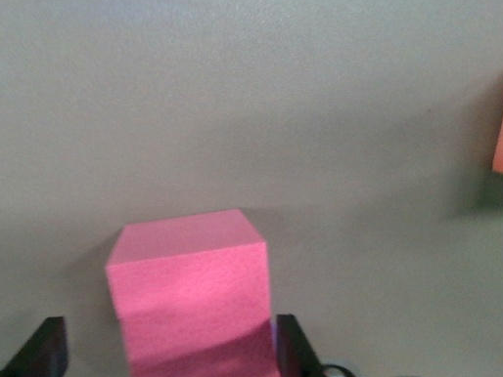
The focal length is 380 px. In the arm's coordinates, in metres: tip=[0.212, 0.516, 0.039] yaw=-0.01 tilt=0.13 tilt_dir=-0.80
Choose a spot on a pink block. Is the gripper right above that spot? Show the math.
Pink block: at (191, 302)
Where the gripper would land: (173, 322)
Error right in the picture ≈ 0.007 m
Error up in the picture ≈ 0.019 m
Picture right, in the arm's axes = (cos(yaw), sin(yaw)) = (cos(-0.01), sin(-0.01)) = (1.000, -0.010)
Picture up, in the arm's axes = (-sin(yaw), cos(yaw)) = (0.010, 1.000)
Move = error right * picture right + error up * picture up = 0.007 * (1.000, -0.010) + 0.019 * (0.010, 1.000) = (0.007, 0.019) m
Goal = tip + move = (0.212, 0.516) + (0.007, 0.019) = (0.219, 0.535) m
Distance to move = sqrt(0.007^2 + 0.019^2) = 0.02025 m
Lined up (within 0.02 m)? 0.02025 >= 0.02, so no
